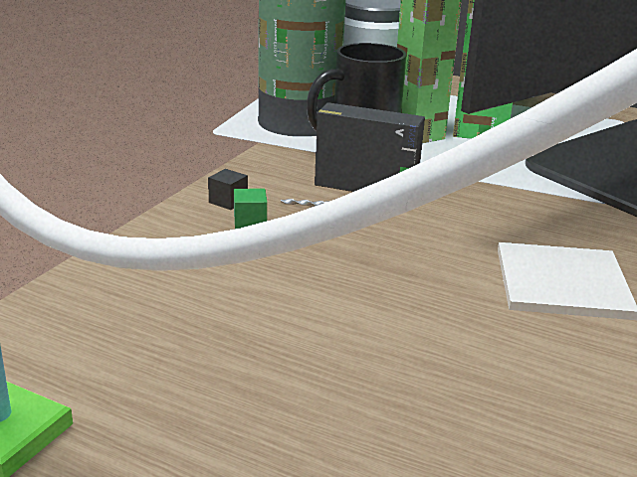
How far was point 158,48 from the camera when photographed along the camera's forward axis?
12.874 ft

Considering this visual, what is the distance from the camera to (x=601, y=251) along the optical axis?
67.5cm

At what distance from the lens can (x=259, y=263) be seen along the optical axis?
652 mm

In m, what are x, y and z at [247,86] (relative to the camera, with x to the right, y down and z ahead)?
(-0.289, -0.616, 3.475)

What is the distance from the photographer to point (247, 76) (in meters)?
3.604

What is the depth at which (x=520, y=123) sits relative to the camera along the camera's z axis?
0.257 meters

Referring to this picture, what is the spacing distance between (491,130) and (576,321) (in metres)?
0.368

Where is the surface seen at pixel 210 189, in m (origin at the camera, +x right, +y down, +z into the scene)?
(-0.093, -0.042, 0.735)

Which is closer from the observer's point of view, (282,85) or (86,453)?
(86,453)

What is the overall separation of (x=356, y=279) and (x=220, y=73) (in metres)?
3.110

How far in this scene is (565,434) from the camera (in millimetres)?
492

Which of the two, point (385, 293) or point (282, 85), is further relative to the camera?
point (282, 85)

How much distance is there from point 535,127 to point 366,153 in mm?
502

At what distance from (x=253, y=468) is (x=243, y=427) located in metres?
0.033

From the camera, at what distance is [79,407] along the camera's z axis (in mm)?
496

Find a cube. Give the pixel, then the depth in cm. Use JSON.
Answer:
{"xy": [225, 187], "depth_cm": 72.5}

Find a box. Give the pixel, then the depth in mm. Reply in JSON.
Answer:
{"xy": [364, 145], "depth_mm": 750}

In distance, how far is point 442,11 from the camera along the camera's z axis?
0.824 metres

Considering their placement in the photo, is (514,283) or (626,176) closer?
(514,283)
